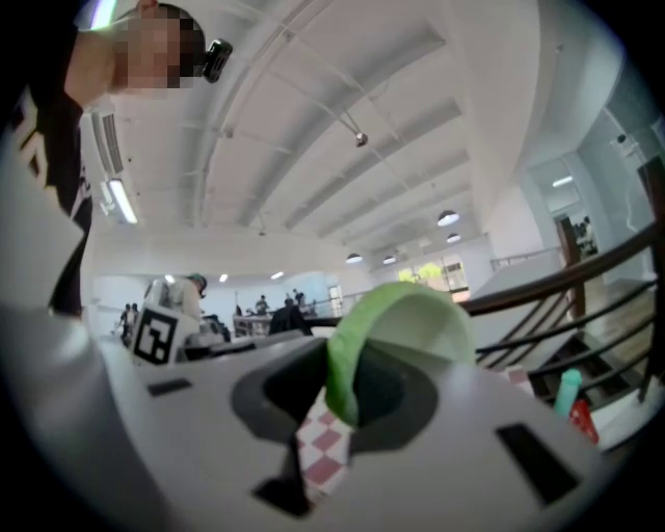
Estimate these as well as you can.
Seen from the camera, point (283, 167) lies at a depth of 2.783 m.
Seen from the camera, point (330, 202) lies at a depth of 4.505 m.
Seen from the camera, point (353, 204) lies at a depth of 4.883 m.
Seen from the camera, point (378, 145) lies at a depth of 2.841 m.
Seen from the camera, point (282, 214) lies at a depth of 4.648 m.
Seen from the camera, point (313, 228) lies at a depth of 5.843 m.
